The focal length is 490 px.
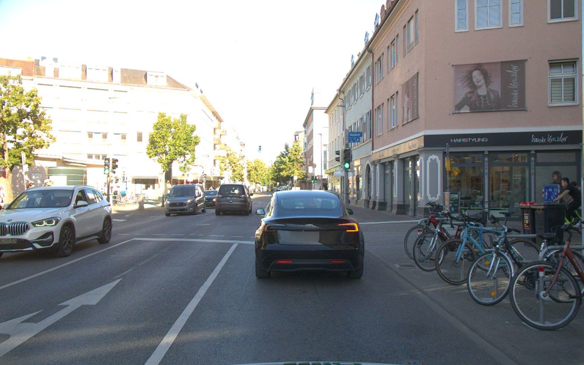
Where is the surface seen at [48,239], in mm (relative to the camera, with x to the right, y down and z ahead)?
(-5444, 1264, 10781)

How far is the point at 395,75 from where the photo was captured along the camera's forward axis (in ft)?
93.9

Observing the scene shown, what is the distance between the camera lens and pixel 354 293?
714cm

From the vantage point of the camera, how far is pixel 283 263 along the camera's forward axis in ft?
24.3

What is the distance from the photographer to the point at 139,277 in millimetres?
8404

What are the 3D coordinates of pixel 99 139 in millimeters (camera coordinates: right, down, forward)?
(-31548, -6107, 78324)

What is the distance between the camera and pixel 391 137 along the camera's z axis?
2957 cm

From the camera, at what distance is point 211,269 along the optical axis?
9.09m

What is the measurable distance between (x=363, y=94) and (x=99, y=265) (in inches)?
1258

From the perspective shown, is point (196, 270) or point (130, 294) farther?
point (196, 270)

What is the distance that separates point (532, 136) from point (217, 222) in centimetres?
1411

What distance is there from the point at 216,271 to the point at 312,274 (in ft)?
6.07

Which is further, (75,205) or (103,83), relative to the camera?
(103,83)

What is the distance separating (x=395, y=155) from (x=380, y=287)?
824 inches

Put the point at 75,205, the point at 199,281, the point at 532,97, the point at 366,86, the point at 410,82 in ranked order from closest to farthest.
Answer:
the point at 199,281 → the point at 75,205 → the point at 532,97 → the point at 410,82 → the point at 366,86

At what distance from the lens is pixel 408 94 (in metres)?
25.6

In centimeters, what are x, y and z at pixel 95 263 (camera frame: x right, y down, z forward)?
(-409, 164, 1001)

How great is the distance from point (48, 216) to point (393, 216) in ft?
58.9

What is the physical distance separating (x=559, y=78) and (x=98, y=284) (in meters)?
20.7

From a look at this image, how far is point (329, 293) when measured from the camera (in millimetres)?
7293

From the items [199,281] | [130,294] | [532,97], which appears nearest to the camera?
[130,294]

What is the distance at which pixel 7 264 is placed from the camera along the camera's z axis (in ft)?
33.8

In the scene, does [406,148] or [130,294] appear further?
[406,148]
